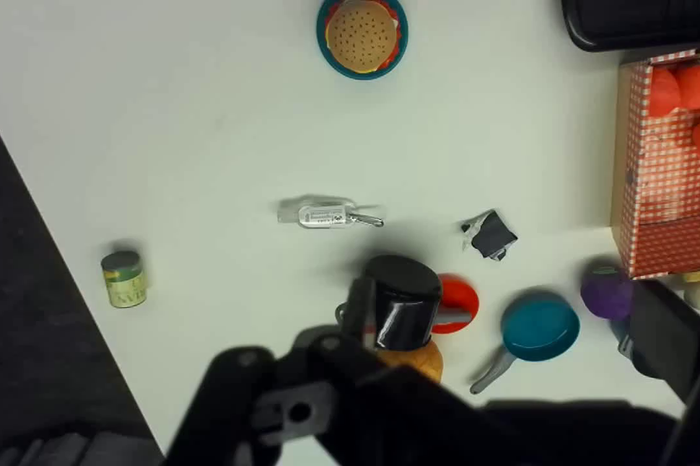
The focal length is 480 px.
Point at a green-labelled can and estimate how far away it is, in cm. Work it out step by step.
Pixel: (124, 279)
Endpoints: (118, 249), (132, 307)
Apparent span = sqrt((132 - 118)**2 + (307 - 249)**2) = 60 px
Actual span ~ 7.8 cm
Depth = focal length * actual span / apparent span = 480 * 7.8 / 60 = 62.4 cm
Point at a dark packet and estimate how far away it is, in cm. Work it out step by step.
Pixel: (492, 235)
Endpoints: (472, 247), (504, 222)
Apparent span = sqrt((504 - 472)**2 + (247 - 222)**2) = 41 px
Actual span ~ 5.7 cm
Depth = focal length * actual span / apparent span = 480 * 5.7 / 41 = 66.7 cm
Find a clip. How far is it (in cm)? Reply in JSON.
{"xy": [367, 220], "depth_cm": 63.0}
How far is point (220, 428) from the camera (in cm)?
8.7
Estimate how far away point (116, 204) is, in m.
0.597
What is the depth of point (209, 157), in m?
0.575
